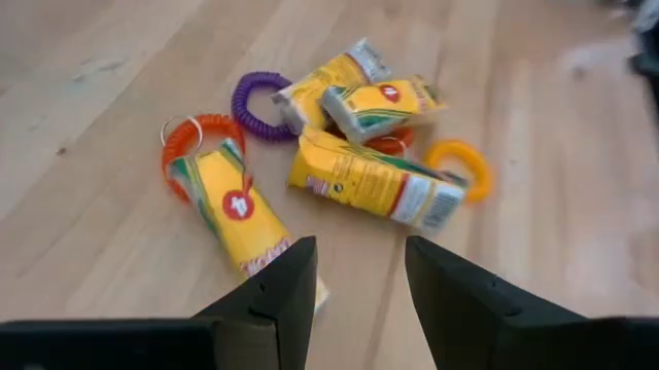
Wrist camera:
- the yellow crayon pack at 374,181 approach-axis distance ahead of gripper: 7 cm
- side shift to align with the glue-stick-style tube at 239,216: left: 5 cm
- the yellow crayon pack at 374,181 L/R of the gripper: right
- remaining gripper advance to the glue-stick-style tube at 239,216: 4 cm
